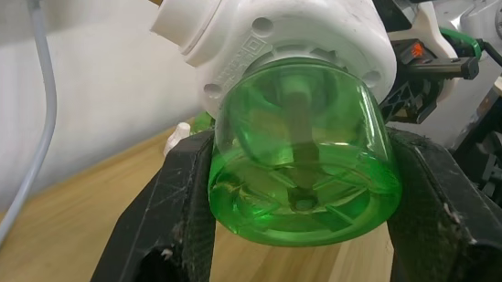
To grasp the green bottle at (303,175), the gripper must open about 38 mm.
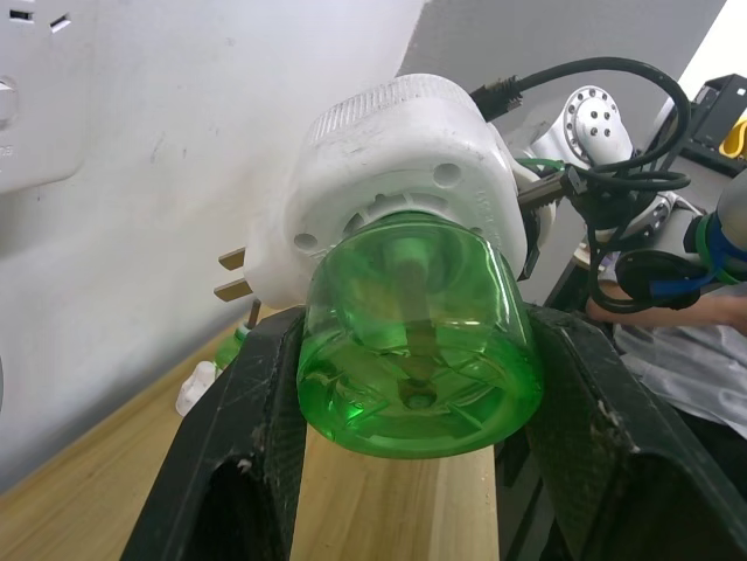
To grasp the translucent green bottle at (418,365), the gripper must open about 37 mm.
